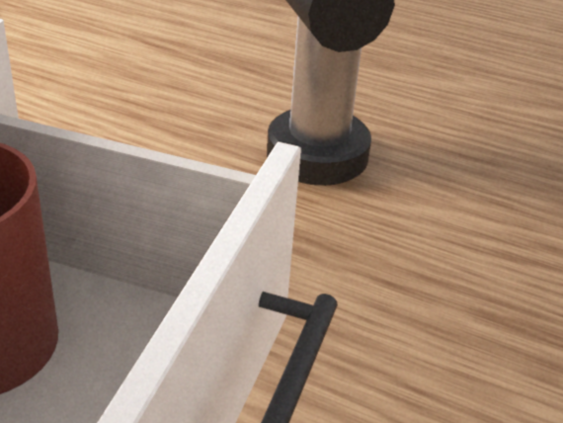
<question>Does pixel <360, 89> appear deeper in the image than pixel <37, 408>?</question>
<answer>yep</answer>
<question>What is the true 3D distance from pixel <248, 86> to pixel <308, 10> (cm)? Leave out the unit.</question>
<answer>28.3</answer>
<question>How far away does pixel <308, 10> sit from the point where this was shot (cm)? Leave out the unit.</question>
<answer>73.1</answer>
<question>Guess how far pixel <473, 106> is from the lens. Give it in cm. Leave out the unit.</question>
<answer>99.8</answer>
<question>Give the 3D distance separating pixel <164, 360> and pixel <473, 106>. Give it in cm. Leave out the unit.</question>
<answer>77.9</answer>
